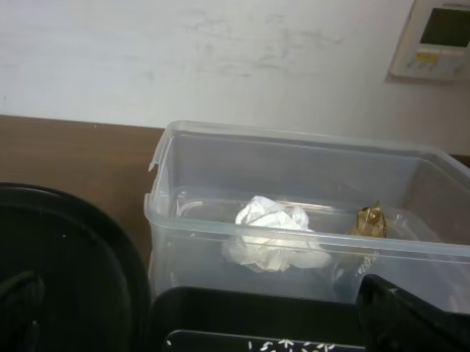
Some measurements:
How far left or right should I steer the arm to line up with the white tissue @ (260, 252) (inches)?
right 1.7
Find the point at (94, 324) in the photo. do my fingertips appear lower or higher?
higher
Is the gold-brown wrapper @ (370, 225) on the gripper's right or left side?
right
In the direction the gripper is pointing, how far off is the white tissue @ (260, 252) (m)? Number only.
0.115
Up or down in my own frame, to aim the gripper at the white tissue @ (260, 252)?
down
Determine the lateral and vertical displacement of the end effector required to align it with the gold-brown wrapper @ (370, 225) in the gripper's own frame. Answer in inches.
right 7.6, down 5.5
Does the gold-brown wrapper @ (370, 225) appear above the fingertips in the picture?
yes
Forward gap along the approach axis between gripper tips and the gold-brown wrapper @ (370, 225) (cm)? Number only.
23.8
